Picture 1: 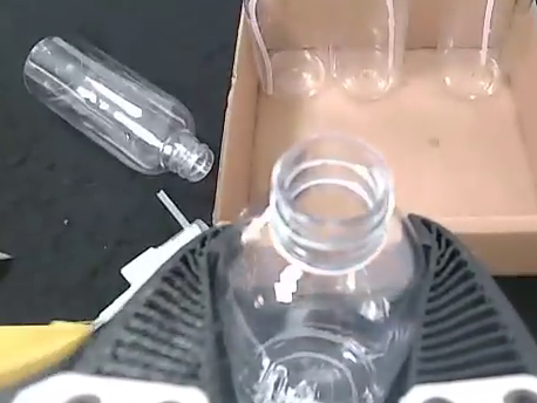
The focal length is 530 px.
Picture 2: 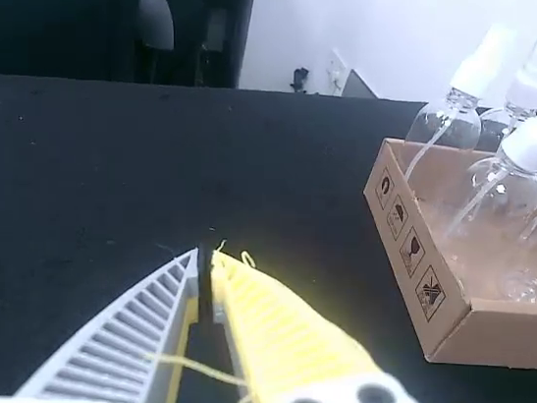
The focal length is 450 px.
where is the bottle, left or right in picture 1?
Left.
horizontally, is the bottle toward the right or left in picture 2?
Right.
